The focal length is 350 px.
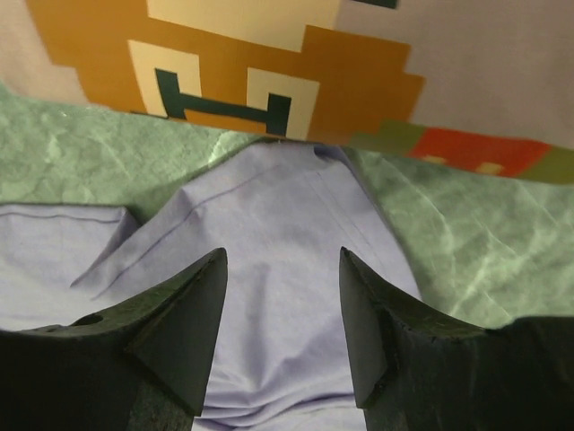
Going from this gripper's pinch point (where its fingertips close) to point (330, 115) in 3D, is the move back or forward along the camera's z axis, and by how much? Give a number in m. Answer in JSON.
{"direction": "back", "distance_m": 0.043}

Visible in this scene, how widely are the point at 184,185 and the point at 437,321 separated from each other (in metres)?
0.132

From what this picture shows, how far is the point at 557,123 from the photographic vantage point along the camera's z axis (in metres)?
0.102

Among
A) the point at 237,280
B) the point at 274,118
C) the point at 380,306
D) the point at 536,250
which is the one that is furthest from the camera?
the point at 237,280

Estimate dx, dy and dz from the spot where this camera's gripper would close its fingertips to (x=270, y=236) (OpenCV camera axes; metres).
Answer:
(-0.007, -0.007, 0.034)

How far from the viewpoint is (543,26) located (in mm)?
87

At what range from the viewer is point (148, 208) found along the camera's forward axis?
0.181 meters

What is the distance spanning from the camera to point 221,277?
13.7 centimetres

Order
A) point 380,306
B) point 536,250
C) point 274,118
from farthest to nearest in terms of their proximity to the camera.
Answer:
point 536,250 > point 274,118 > point 380,306

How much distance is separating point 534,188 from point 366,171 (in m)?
0.073

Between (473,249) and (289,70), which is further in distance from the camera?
(473,249)

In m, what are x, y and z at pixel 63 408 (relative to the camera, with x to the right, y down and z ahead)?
(-0.034, 0.028, 0.051)

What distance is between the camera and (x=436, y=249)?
17.7 centimetres

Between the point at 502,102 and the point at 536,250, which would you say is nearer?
the point at 502,102

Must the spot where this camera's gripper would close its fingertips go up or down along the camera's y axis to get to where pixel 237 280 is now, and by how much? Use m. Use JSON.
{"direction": "down", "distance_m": 0.021}

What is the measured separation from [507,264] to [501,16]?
0.434 feet

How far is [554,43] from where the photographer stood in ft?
0.294

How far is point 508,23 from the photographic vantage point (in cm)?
8.6

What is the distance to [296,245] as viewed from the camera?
185mm

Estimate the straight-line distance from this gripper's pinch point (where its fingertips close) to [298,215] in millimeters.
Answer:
31

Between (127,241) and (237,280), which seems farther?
(237,280)

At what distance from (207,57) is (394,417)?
0.099 m

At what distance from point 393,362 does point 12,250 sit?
24.1cm

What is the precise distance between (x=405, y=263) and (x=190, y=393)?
0.411ft

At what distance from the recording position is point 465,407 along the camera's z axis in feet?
0.148

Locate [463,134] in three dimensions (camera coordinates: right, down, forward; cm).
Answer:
(5.1, -2.4, 10.6)

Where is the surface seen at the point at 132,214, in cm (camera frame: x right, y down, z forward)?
(-8.5, 0.0, 18.5)
